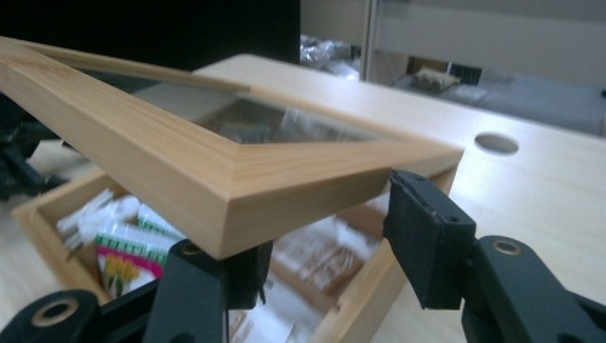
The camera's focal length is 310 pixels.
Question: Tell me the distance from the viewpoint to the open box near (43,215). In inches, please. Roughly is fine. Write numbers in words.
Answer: nine inches

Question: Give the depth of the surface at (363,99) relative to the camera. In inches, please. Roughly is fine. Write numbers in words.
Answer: twenty inches

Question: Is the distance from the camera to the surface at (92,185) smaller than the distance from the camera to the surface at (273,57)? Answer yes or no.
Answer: yes

